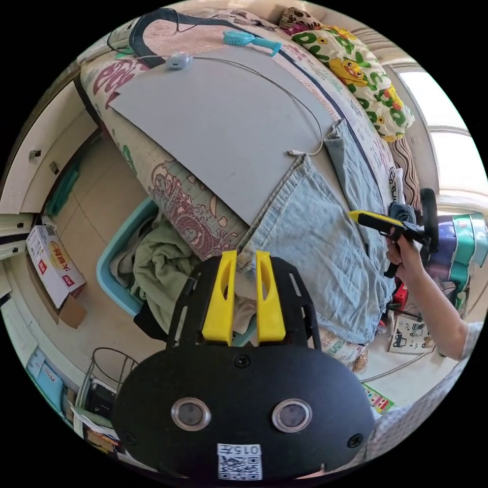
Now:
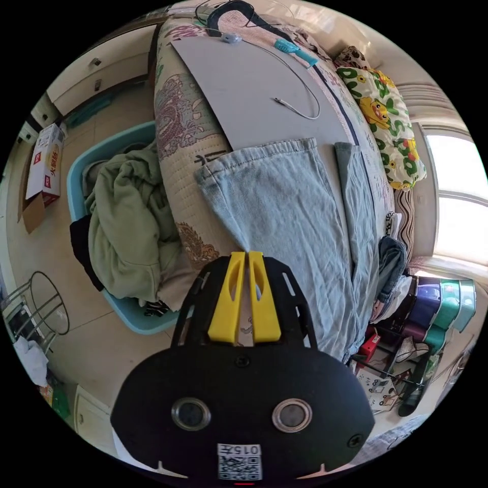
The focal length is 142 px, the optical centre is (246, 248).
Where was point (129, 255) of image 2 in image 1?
hidden
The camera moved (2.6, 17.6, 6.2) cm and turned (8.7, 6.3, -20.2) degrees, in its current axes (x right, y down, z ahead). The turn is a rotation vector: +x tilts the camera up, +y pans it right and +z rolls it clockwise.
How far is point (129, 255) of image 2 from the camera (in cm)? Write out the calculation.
Same point in image 1: hidden, so can't triangulate
Estimated depth ≈ 23.5 cm
